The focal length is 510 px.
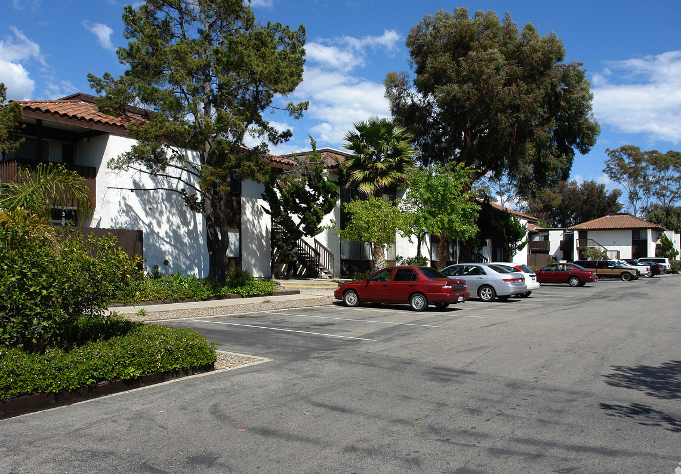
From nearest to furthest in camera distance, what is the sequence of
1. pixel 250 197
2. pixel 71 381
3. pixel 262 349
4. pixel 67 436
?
pixel 67 436 < pixel 71 381 < pixel 262 349 < pixel 250 197

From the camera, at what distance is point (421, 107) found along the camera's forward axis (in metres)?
32.4

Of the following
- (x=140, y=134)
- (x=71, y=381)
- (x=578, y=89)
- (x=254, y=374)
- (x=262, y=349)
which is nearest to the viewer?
(x=71, y=381)

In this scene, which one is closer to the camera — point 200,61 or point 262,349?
point 262,349

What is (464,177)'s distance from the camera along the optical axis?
2675 cm

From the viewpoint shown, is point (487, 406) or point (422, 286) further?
point (422, 286)

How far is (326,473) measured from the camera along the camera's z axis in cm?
419

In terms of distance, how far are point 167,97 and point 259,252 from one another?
32.9 ft

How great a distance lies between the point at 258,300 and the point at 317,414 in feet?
41.8

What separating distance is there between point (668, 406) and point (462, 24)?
1097 inches

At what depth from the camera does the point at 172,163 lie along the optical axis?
69.2 feet

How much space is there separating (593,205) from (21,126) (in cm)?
7597

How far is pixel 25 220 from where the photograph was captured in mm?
7519

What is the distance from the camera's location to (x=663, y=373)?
765 cm

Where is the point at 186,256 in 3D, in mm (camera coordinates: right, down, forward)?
(-6392, 831, 21199)

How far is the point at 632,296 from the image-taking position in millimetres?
23475

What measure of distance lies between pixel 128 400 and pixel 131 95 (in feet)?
41.5

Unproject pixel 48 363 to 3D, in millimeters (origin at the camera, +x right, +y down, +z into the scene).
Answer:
(-3516, 1528, 6159)

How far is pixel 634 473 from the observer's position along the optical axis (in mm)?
4158

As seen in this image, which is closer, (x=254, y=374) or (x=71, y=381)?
(x=71, y=381)

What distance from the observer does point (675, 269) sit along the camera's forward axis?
60.3m

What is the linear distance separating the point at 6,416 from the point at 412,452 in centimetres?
450

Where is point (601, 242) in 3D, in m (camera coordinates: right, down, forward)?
(33.32, 0.73, 64.99)
